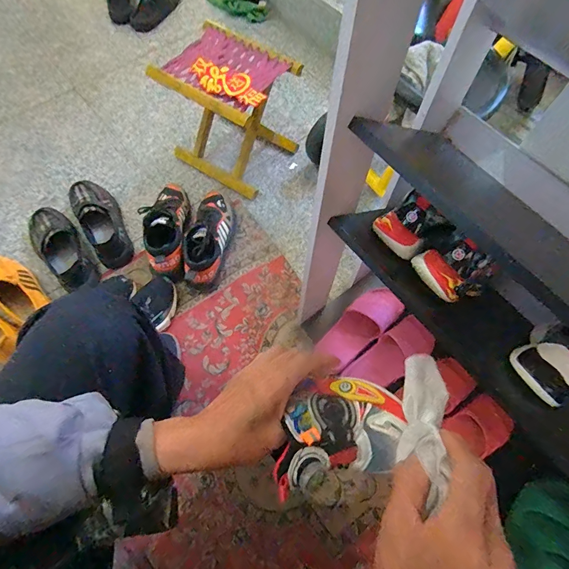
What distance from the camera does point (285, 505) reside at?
27.99 inches

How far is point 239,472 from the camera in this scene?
73.2 centimetres

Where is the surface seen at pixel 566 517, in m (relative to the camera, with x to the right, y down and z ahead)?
(0.486, 0.402, 0.635)

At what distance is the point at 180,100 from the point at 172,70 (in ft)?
1.08

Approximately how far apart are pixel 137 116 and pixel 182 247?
0.55 meters

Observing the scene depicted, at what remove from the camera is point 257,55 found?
0.84 metres

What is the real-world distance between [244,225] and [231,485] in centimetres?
59.1

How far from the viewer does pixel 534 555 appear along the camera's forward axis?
62.6 centimetres

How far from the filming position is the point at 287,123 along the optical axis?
1122 mm

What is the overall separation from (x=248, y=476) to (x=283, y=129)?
0.93 metres

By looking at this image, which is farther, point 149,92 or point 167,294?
point 149,92

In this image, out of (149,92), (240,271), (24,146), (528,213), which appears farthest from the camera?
(149,92)

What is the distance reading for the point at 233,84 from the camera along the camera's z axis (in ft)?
2.58

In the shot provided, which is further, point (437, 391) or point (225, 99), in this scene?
point (225, 99)

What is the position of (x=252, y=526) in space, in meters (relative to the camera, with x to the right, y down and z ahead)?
(-0.061, 0.458, 0.698)

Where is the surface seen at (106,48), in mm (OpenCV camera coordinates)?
(-578, -765, 1194)

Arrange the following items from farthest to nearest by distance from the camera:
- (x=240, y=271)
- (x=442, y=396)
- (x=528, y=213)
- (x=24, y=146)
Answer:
(x=24, y=146), (x=240, y=271), (x=528, y=213), (x=442, y=396)

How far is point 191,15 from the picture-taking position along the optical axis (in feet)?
4.52

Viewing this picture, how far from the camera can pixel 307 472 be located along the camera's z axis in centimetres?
32.0

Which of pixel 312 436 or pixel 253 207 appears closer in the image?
pixel 312 436

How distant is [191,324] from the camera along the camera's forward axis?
0.85m

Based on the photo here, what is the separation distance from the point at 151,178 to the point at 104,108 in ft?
1.04

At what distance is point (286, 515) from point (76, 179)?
3.111 ft
